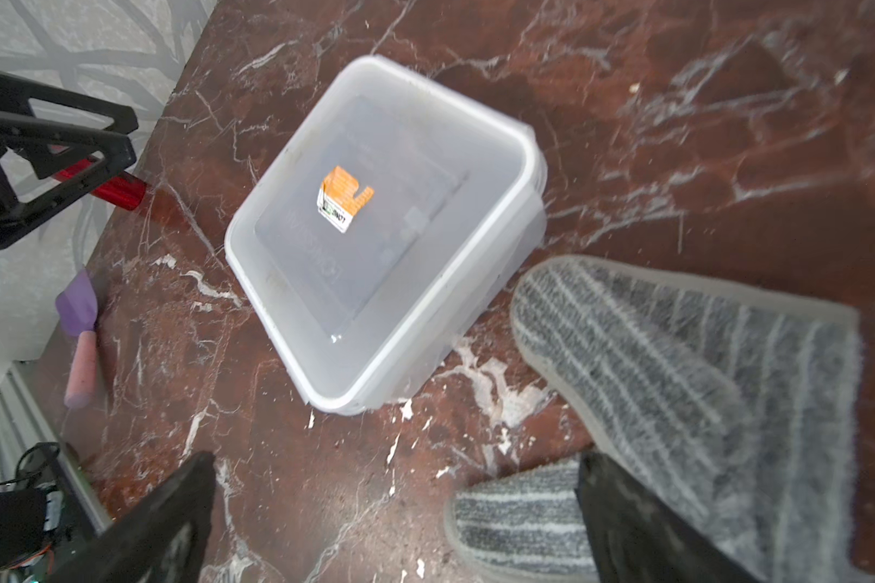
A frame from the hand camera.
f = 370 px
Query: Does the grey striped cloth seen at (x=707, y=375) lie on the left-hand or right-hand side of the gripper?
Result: The grey striped cloth seen at (x=707, y=375)? right.
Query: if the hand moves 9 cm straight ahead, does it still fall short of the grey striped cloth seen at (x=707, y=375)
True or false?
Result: false
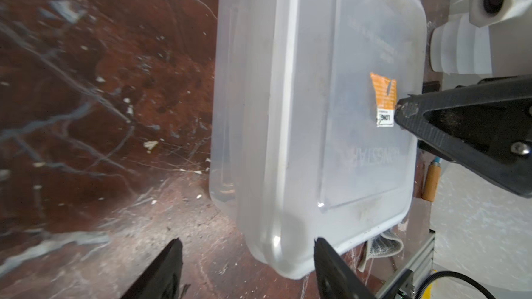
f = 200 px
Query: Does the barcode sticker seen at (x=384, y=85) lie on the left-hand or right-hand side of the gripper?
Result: The barcode sticker seen at (x=384, y=85)? right.
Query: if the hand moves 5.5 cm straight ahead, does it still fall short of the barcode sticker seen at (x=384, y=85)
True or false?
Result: true
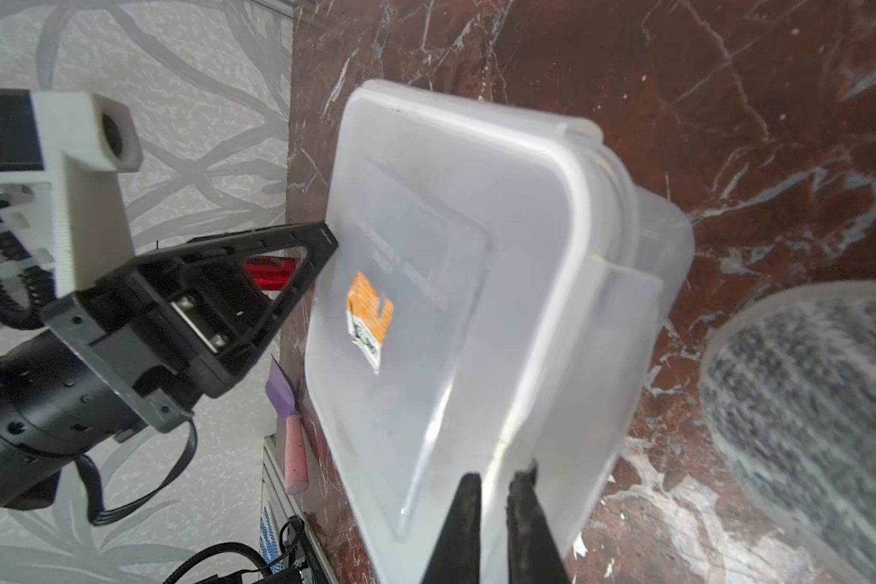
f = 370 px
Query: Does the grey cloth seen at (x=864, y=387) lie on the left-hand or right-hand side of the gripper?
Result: The grey cloth seen at (x=864, y=387)? right.
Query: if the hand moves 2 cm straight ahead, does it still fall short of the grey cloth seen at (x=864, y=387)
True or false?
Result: false
